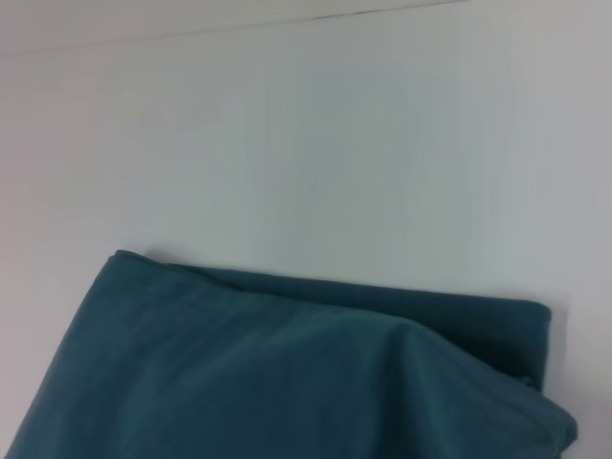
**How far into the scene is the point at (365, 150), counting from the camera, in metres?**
0.321 metres

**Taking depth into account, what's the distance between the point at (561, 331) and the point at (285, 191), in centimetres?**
16.4 centimetres

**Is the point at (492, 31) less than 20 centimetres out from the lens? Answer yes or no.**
No

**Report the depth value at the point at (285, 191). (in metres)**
0.334 metres

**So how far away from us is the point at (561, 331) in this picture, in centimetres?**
23.9 centimetres

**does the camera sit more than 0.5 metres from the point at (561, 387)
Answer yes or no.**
No

